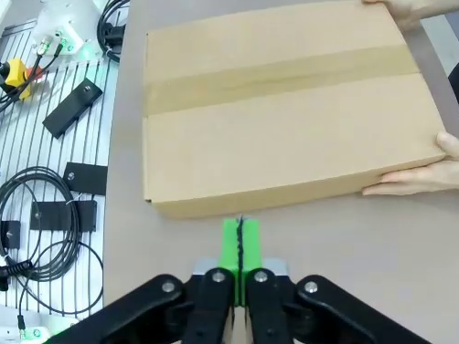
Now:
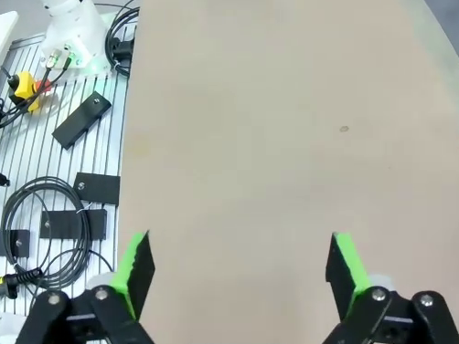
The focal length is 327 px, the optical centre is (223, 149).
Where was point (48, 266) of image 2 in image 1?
[39, 258]
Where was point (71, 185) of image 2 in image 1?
[61, 176]
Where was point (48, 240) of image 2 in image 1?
[38, 231]
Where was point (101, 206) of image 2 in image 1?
[91, 197]
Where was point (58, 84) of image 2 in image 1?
[50, 71]
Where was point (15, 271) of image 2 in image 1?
[5, 263]
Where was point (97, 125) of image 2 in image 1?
[88, 113]
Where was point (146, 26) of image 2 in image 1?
[138, 11]
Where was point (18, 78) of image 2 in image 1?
[9, 65]
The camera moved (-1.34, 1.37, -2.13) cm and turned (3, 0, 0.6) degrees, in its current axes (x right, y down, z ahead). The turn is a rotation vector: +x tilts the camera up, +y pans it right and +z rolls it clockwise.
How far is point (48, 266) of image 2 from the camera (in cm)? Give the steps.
Same point in image 1: (39, 258)
Lens distortion: too large to triangulate
Depth ~ 55.6 cm
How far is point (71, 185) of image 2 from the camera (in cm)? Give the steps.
Same point in image 1: (61, 176)
Lens distortion: too large to triangulate
Depth ~ 64.2 cm
